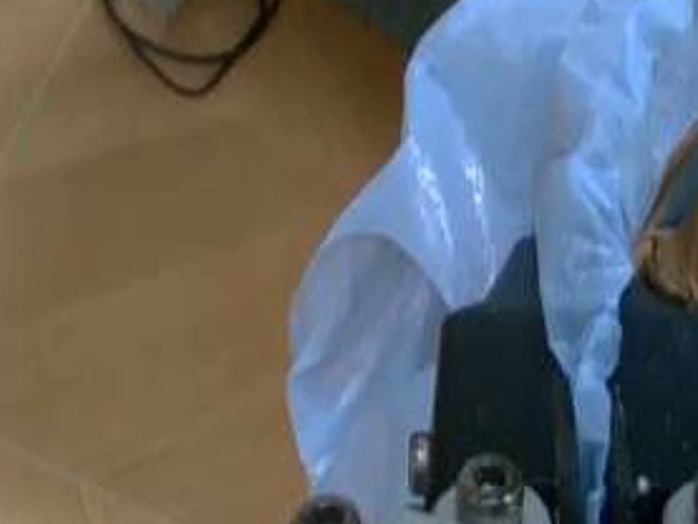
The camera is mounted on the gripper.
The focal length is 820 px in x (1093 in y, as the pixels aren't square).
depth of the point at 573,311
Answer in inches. Roughly 4.1 inches.
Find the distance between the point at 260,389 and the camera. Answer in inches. It's roughly 36.8 inches from the lens.
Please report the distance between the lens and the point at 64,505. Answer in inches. 33.1 inches, roughly.
